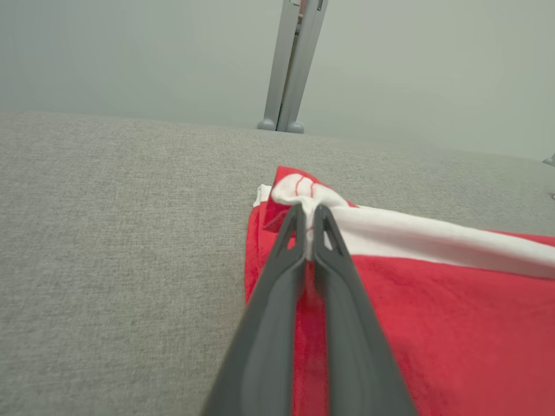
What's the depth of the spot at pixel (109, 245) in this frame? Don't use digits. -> Seventeen centimetres
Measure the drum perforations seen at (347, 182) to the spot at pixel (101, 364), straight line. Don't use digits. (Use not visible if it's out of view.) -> not visible
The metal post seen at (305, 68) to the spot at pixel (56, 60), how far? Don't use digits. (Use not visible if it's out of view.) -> Forty-five centimetres
